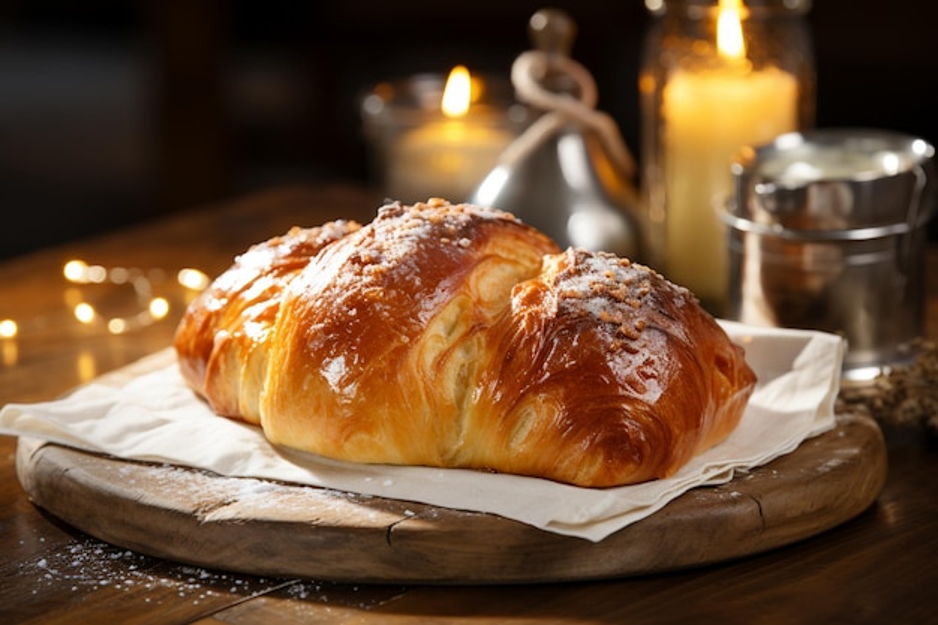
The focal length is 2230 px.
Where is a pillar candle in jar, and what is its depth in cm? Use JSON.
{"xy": [707, 159], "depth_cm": 100.7}
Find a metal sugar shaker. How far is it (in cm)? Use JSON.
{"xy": [567, 153], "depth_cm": 99.9}
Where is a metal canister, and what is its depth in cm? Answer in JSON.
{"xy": [835, 240], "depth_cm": 85.8}
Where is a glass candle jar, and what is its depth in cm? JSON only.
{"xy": [438, 134], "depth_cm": 107.7}
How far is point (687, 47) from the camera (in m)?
1.008
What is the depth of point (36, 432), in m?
0.779
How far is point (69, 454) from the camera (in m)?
0.767
